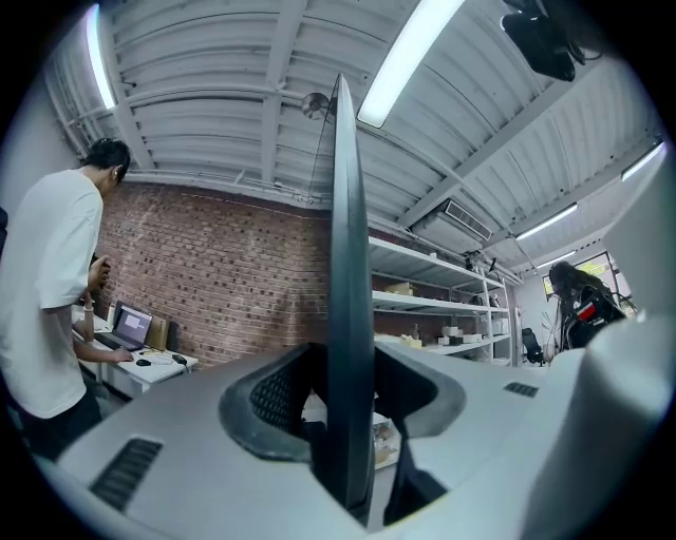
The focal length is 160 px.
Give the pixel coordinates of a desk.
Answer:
(148, 366)

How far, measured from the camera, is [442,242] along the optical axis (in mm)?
2323

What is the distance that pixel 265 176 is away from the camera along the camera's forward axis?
1.62 m

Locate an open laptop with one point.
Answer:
(131, 324)

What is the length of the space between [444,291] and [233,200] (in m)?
3.12

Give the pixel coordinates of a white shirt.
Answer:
(47,285)

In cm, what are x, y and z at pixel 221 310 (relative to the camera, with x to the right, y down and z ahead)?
(-106.0, 38.8, 121.7)

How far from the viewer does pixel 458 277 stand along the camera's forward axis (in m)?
1.75

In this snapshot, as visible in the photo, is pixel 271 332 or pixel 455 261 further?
pixel 455 261

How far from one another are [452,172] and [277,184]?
1.92 meters

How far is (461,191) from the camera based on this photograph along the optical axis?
1.72 m

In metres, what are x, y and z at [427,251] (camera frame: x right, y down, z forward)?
(1.442, -0.265, 2.394)

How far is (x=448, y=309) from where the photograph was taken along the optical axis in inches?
57.16

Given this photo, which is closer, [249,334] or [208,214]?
[249,334]

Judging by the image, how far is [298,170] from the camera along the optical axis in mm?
1734

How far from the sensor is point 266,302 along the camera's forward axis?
139.1 centimetres

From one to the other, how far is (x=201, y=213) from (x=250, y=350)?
1542 millimetres

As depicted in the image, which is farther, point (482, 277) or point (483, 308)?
point (482, 277)

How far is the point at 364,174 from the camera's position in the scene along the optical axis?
5.672 feet

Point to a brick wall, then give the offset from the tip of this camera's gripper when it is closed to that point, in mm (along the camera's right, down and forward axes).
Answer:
[222, 285], offset (-1095, 111, 1176)

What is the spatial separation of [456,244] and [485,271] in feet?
4.08
